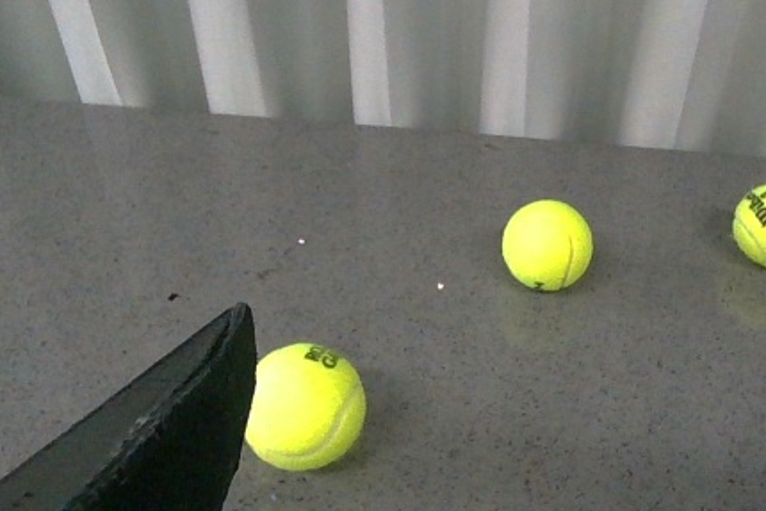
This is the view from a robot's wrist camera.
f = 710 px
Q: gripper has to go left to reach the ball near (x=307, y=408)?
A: yep
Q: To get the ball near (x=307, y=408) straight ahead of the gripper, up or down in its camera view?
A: down
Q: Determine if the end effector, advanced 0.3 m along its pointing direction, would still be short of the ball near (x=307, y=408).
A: nope
